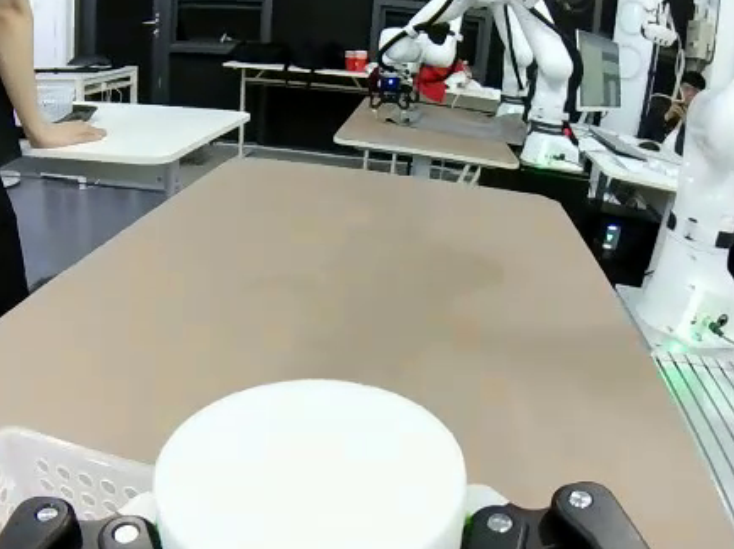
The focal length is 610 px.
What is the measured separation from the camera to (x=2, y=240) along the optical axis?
1.058 metres

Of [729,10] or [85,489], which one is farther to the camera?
[729,10]

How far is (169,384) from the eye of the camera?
426 millimetres

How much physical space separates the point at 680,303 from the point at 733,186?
199 millimetres

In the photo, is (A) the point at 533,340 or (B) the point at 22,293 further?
(B) the point at 22,293

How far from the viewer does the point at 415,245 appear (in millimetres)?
759

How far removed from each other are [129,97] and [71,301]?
4.315 meters

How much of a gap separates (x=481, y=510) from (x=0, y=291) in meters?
1.230

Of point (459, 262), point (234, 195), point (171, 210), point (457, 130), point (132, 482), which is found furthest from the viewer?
point (457, 130)

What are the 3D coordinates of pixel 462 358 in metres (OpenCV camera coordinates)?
(0.082, 0.071, 0.512)

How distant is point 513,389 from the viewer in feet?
1.560

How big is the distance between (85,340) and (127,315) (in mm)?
57

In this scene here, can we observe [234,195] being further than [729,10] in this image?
No

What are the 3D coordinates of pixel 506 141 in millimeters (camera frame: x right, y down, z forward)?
(541, -511, 2277)

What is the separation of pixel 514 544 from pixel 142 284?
53.8 centimetres

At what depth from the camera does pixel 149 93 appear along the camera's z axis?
517.5 cm

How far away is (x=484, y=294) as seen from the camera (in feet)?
2.116

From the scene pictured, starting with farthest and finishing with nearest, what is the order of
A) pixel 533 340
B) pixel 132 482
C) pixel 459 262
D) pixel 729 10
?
pixel 729 10
pixel 459 262
pixel 533 340
pixel 132 482

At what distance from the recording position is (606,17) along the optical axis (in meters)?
4.457

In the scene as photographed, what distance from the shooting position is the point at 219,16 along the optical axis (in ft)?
15.992

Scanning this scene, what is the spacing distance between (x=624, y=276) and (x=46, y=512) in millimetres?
3175

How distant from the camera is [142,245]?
66.5 cm

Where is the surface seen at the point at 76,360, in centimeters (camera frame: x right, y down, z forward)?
(-22.5, 6.7, 43.7)
